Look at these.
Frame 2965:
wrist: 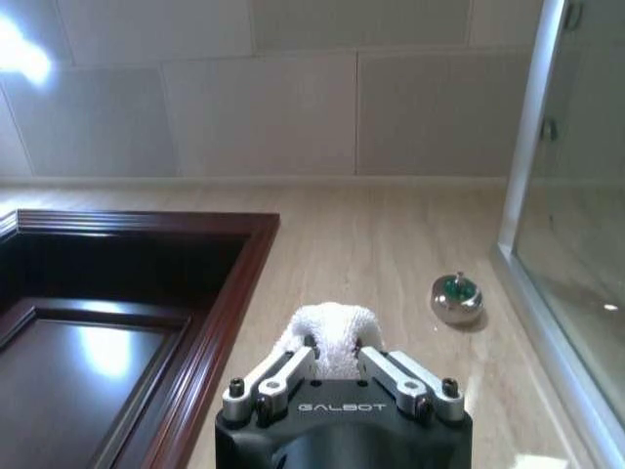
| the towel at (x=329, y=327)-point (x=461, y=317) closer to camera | towel at (x=329, y=327) |
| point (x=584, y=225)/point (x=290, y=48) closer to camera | point (x=584, y=225) |
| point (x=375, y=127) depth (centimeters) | 99 |
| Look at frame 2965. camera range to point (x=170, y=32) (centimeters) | 97 |
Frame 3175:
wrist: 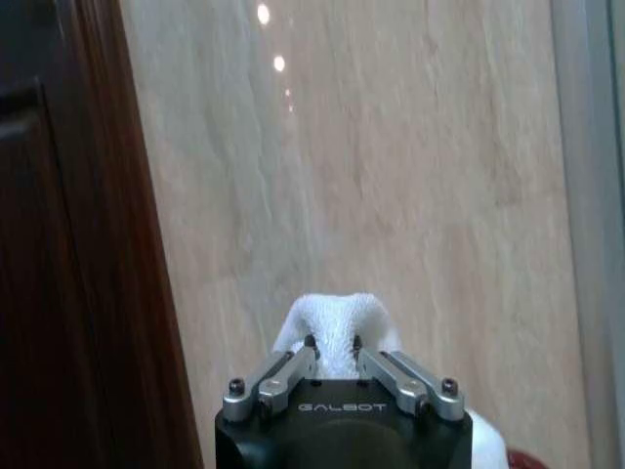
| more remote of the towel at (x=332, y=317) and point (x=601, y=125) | point (x=601, y=125) |
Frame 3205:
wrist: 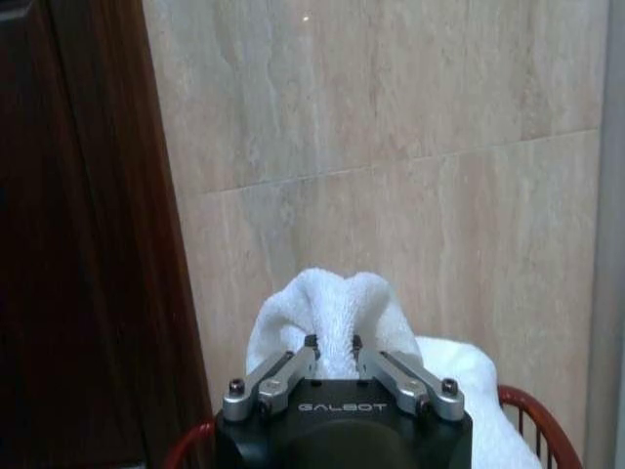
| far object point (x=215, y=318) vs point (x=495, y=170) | point (x=215, y=318) |
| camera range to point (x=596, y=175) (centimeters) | 36 |
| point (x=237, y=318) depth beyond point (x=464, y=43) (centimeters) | 8 |
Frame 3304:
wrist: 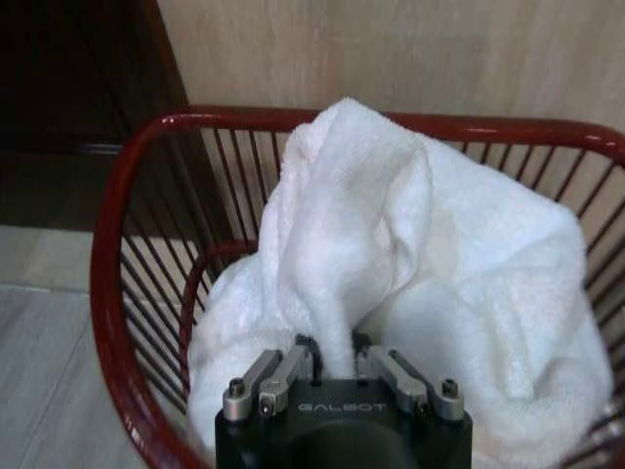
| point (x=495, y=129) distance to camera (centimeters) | 25 |
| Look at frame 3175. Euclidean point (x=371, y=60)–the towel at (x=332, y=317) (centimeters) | 29 |
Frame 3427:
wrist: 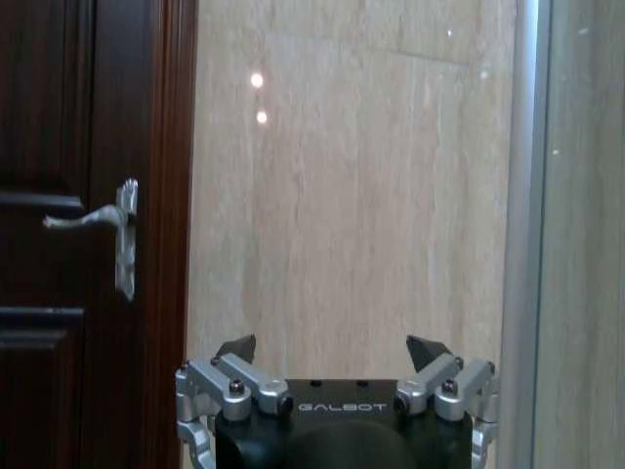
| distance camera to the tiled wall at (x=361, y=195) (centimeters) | 49 |
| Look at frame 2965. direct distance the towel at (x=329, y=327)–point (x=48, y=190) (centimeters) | 142 |
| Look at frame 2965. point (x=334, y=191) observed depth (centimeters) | 104 |
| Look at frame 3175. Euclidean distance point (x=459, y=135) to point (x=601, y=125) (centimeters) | 15 |
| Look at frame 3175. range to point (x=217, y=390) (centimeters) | 43 |
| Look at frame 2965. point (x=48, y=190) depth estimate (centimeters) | 119 |
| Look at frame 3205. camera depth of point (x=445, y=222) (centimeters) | 39 |
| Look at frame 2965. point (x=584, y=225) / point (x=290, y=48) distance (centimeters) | 78 |
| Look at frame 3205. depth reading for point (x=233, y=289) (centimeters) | 43 |
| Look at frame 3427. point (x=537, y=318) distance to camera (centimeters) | 49 |
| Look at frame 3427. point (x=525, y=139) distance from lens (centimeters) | 50 |
